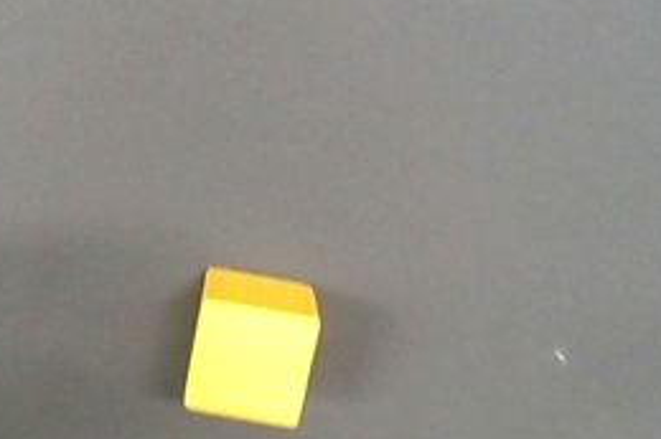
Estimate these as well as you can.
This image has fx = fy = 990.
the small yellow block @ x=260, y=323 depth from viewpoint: 0.41 m
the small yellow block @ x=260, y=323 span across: 0.05 m
